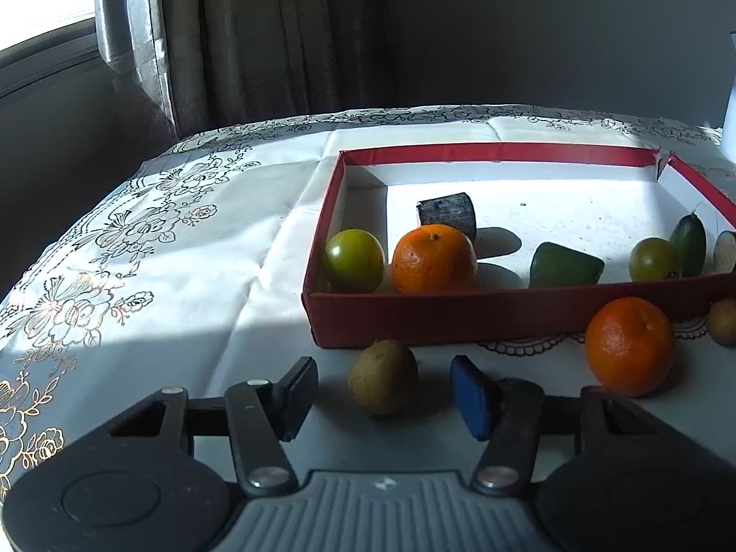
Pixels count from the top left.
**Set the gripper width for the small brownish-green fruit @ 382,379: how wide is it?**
The small brownish-green fruit @ 382,379: about 29 mm.

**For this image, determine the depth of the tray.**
Estimated at 290 mm.

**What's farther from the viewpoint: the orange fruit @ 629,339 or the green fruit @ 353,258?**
The green fruit, I'd say.

